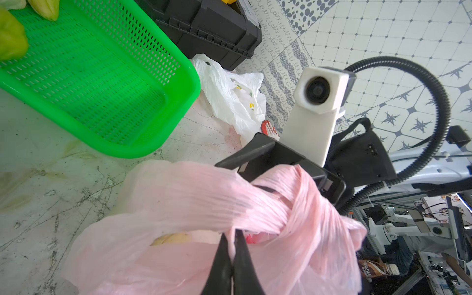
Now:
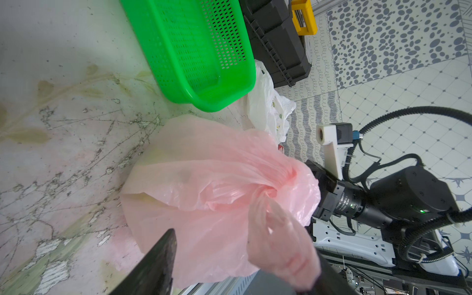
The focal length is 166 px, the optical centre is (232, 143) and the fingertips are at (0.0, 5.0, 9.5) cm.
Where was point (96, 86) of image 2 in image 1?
[19, 193]
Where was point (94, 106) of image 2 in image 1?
[26, 214]
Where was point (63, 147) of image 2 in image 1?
[8, 276]
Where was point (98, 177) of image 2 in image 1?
[64, 278]
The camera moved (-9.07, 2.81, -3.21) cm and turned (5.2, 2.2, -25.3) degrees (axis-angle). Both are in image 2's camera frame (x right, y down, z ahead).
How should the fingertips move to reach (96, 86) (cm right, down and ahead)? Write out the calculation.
Same point in image 1: (19, 193)
Lens distortion: small
With the camera's turn undone = (19, 193) rotated by (-5.2, -2.2, 25.3) degrees = (-4, 108)
Shift in x = -4 - 96 = -100 px
Pixels from centre = -4 - 232 = -236 px
Depth = (focal length * move right - pixels from centre * move ahead) / shift = (166 * (-9.07) - (-236) * (-3.21)) / (-100) = (-1505.62 - 757.56) / (-100) = -2263.18 / (-100) = 22.6 cm
Right of the camera: about -18.5 cm
Down from the camera: about -7.3 cm
Offset = (right, down, depth) - fingertips = (-18.5, -7.3, 22.6) - (0.0, 5.0, 9.5) = (-18.5, -12.3, 13.1) cm
Would the fingertips close on that exact spot? no
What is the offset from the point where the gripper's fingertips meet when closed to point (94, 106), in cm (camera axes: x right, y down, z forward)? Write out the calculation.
Same point in image 1: (26, 214)
Lens distortion: small
With the camera's turn undone = (26, 214) rotated by (-5.2, -2.2, 25.3) degrees = (-10, 131)
Shift in x = -10 - 94 = -104 px
Pixels from centre = -10 - 232 = -242 px
Depth = (focal length * move right - pixels from centre * move ahead) / shift = (166 * (-9.07) - (-242) * (-3.21)) / (-104) = (-1505.62 - 776.82) / (-104) = -2282.44 / (-104) = 21.9 cm
Right of the camera: about -18.2 cm
Down from the camera: about -4.7 cm
Offset = (right, down, depth) - fingertips = (-18.2, -4.7, 21.9) - (0.0, 5.0, 9.5) = (-18.2, -9.7, 12.4) cm
Would the fingertips close on that exact spot? no
